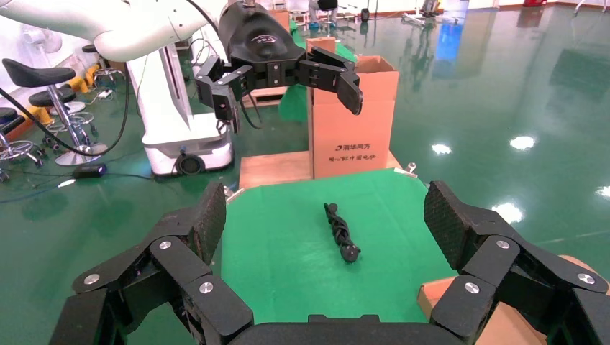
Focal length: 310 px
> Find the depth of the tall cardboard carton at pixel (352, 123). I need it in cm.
From where the picture was taken, the tall cardboard carton at pixel (352, 123) is about 163.8 cm away.
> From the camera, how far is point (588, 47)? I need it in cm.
Along the camera's viewing axis, point (588, 47) is 433.7 cm out.
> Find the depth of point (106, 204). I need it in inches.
Point (106, 204) sits 87.6 in from the camera.
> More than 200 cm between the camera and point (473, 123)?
Yes.
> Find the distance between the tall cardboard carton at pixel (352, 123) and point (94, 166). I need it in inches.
The direct distance between the tall cardboard carton at pixel (352, 123) and point (94, 166) works out to 86.5 in.
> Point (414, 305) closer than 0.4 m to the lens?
No.
